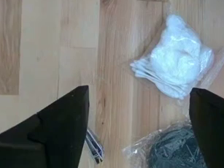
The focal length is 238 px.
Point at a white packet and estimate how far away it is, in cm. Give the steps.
Position in the image: (175, 61)
Endpoints: (155, 85), (195, 33)
Span in pixels = √((195 - 155)² + (85 - 33)²) = 66 px
Physical span ≈ 7.6 cm
Distance = focal length × physical span / span in pixels = 238 × 7.6 / 66 = 27.4 cm
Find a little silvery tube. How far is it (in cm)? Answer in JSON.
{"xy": [93, 144], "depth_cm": 26.5}
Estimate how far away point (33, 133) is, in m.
0.06
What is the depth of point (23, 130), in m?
0.06
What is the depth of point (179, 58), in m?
0.27
